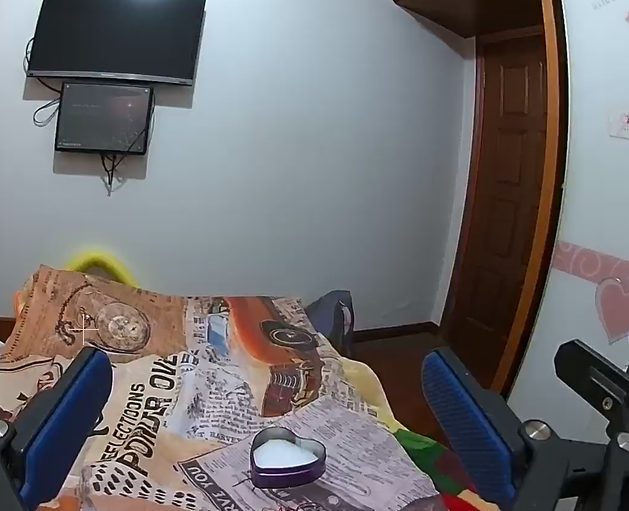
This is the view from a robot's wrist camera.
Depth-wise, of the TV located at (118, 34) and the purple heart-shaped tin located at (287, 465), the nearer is the purple heart-shaped tin.
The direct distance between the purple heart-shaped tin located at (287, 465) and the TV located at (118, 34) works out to 1556 millimetres.
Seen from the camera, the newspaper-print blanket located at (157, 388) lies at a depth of 523 millimetres.
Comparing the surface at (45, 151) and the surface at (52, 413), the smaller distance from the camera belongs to the surface at (52, 413).
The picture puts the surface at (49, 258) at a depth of 1298 millimetres.
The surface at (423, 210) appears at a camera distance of 2190 millimetres.
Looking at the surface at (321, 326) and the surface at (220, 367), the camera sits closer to the surface at (220, 367).
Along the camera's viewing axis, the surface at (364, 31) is 1722 millimetres out.
